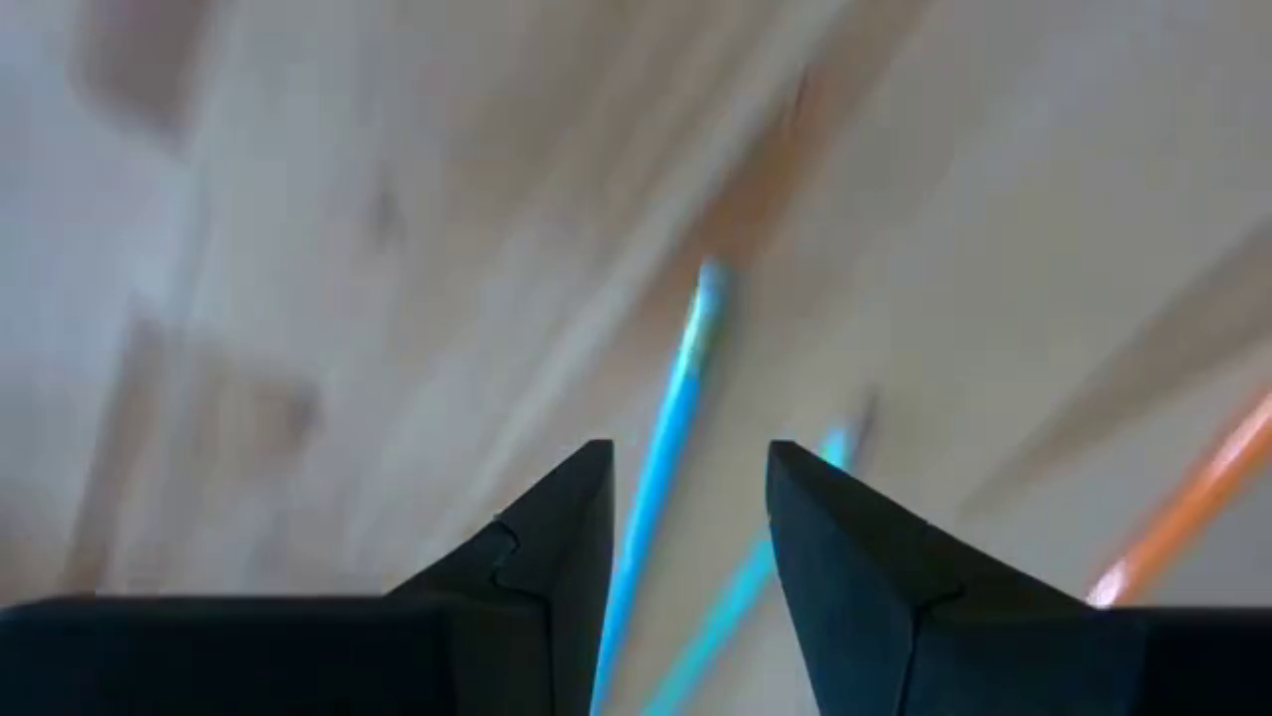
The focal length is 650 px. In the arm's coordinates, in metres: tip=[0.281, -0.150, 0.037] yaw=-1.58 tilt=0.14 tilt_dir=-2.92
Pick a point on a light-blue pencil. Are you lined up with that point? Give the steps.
Light-blue pencil: pixel (678, 408)
Spot straight below the gripper: (680, 367)
Gap right in the image ≈ 0.000 m
Gap up in the image ≈ -0.011 m
Image right, in the arm's axes = (cos(yaw), sin(yaw)) = (cos(-1.58), sin(-1.58)) = (-0.009, -1.000)
Image up, in the arm's axes = (-sin(yaw), cos(yaw)) = (1.000, -0.009)
Move = gap right × image right + gap up × image up = 0.000 × (-0.009, -1.000) + (-0.011) × (1.000, -0.009) = (-0.011, 0.000) m
New position = tip + move = (0.281, -0.150) + (-0.011, 0.000) = (0.270, -0.150) m
Distance to move = √((-0.011)² + 0.000²) = 0.011 m
Lined up (within 0.02 m)? 0.011 < 0.02, so yes
